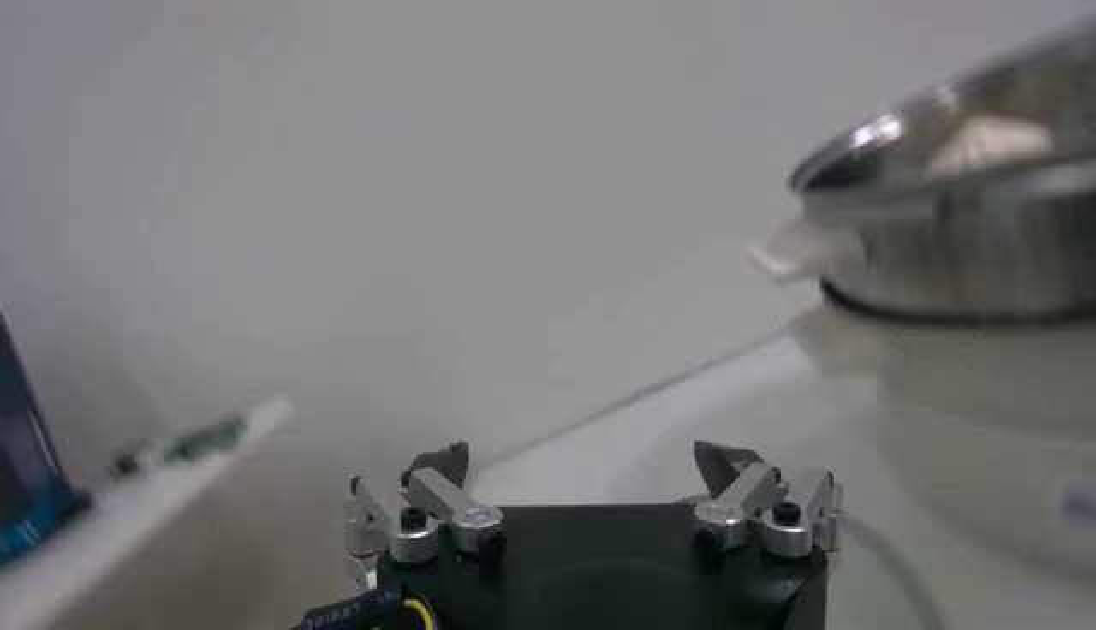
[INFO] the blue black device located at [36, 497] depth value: 0.460 m
